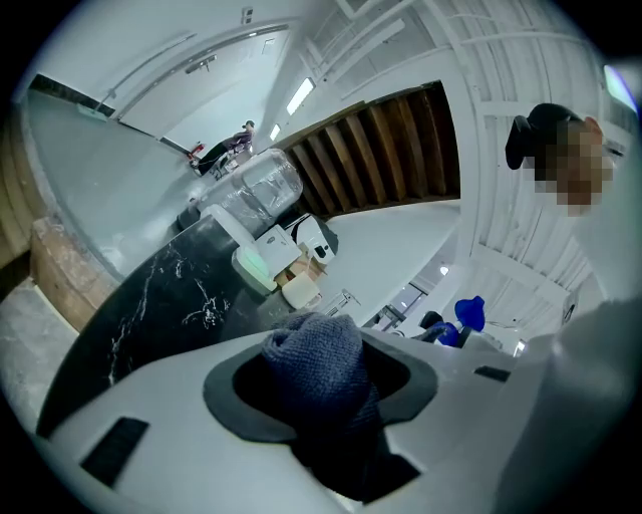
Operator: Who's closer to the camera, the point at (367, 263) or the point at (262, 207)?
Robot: point at (262, 207)
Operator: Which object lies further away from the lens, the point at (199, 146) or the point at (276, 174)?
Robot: point at (199, 146)
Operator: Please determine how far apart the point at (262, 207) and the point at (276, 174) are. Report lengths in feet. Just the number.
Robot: 1.0
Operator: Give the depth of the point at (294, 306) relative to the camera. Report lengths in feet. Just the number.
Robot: 1.4
